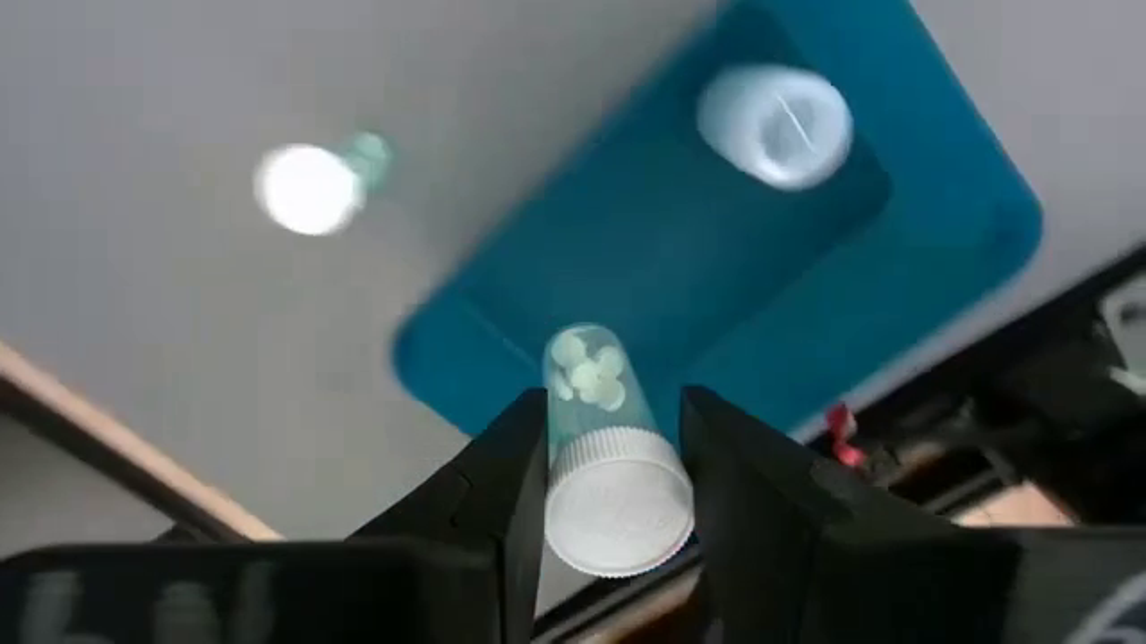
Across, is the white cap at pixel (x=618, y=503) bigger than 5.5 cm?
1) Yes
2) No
2)
